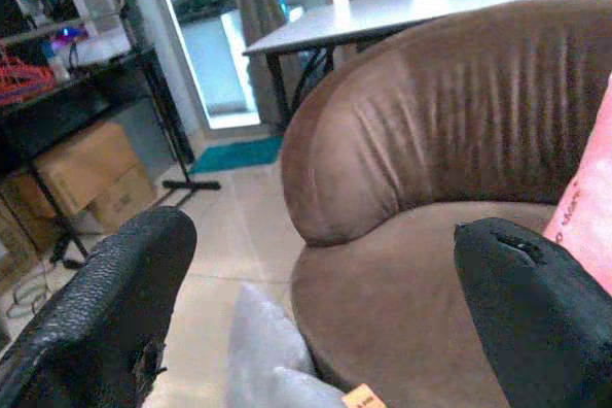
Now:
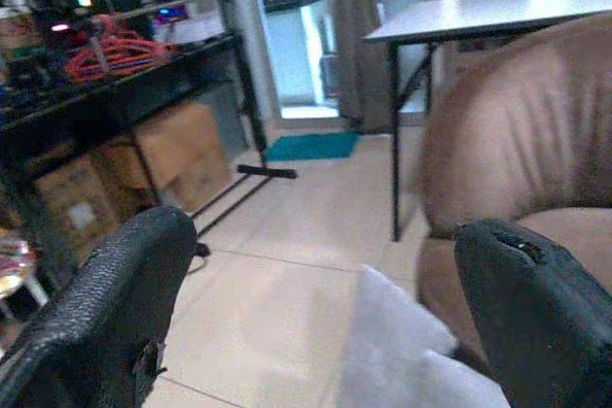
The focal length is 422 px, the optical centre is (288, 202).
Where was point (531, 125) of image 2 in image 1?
[384, 129]
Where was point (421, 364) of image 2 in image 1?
[272, 380]
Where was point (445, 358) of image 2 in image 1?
[294, 371]
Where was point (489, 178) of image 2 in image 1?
[346, 185]
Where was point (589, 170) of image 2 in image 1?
[442, 168]
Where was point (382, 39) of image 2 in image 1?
[261, 51]
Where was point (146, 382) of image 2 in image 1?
on the gripper
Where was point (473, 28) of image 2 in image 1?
[338, 36]
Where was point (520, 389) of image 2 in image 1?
on the gripper
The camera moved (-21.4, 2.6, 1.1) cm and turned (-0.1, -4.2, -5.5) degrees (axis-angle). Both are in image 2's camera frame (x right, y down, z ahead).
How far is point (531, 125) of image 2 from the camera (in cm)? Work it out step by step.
Match in image 1: (384, 129)
Lens distortion: small
Corrected for the turn = (384, 129) rotated by (0.1, 4.2, 5.5) degrees = (424, 138)
Shift in x = 424 - 531 = -107 px
Pixels from centre = 424 - 288 = 136 px
Depth = (focal length * move right - pixels from centre * move ahead) / shift = (422 * (-21.4) - 136 * 1.1) / (-107) = (-9030.8 - 149.6) / (-107) = -9180.4 / (-107) = 85.8 cm
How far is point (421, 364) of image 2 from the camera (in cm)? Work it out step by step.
Match in image 1: (272, 380)
Lens distortion: small
Corrected for the turn = (272, 380) rotated by (0.1, 4.2, 5.5) degrees = (286, 378)
Shift in x = 286 - 421 = -135 px
Pixels from centre = 286 - 288 = -2 px
Depth = (focal length * move right - pixels from centre * move ahead) / shift = (422 * (-21.4) - (-2) * 1.1) / (-135) = (-9030.8 - (-2.2)) / (-135) = -9028.6 / (-135) = 66.9 cm
